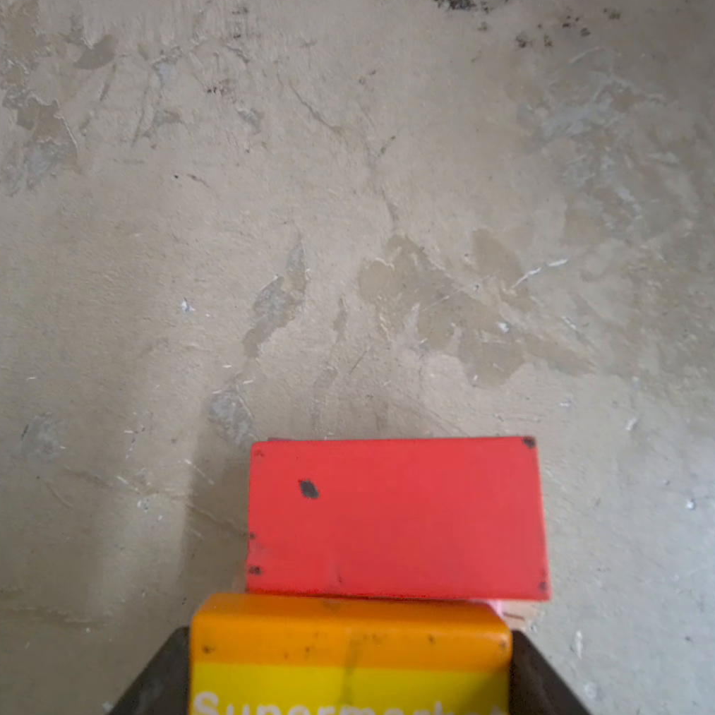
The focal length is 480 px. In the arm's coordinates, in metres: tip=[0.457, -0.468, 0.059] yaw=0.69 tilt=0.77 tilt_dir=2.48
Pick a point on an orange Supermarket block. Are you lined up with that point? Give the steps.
Orange Supermarket block: at (349, 699)
Spot straight below the gripper: (344, 665)
Gap right in the picture ≈ 0.002 m
Gap up in the picture ≈ -0.003 m
Picture right, in the arm's axes = (cos(yaw), sin(yaw)) = (cos(0.69), sin(0.69)) = (0.771, 0.637)
Picture up, in the arm's axes = (-sin(yaw), cos(yaw)) = (-0.637, 0.771)
Move = gap right × picture right + gap up × picture up = 0.002 × (0.771, 0.637) + (-0.003) × (-0.637, 0.771) = (0.003, -0.001) m
New position = tip + move = (0.457, -0.468) + (0.003, -0.001) = (0.460, -0.469) m
Distance to move = √(0.003² + (-0.001)²) = 0.003 m
Lined up (within 0.02 m)? 0.003 < 0.02, so yes
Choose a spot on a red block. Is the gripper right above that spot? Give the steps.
Red block: at (395, 519)
Spot straight below the gripper: (344, 665)
Gap right in the picture ≈ 0.011 m
Gap up in the picture ≈ 0.026 m
Picture right, in the arm's axes = (cos(yaw), sin(yaw)) = (cos(0.69), sin(0.69)) = (0.771, 0.637)
Picture up, in the arm's axes = (-sin(yaw), cos(yaw)) = (-0.637, 0.771)
Move = gap right × picture right + gap up × picture up = 0.011 × (0.771, 0.637) + 0.026 × (-0.637, 0.771) = (-0.008, 0.027) m
New position = tip + move = (0.457, -0.468) + (-0.008, 0.027) = (0.449, -0.441) m
Distance to move = √((-0.008)² + 0.027²) = 0.028 m
Lined up (within 0.02 m)? 0.028 ≥ 0.02, so no
